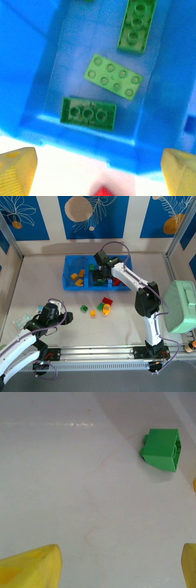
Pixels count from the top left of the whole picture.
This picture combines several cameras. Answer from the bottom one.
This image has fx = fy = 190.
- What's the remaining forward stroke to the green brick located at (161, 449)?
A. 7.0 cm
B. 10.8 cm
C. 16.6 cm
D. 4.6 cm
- B. 10.8 cm
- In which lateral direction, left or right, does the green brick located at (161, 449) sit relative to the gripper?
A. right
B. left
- A. right
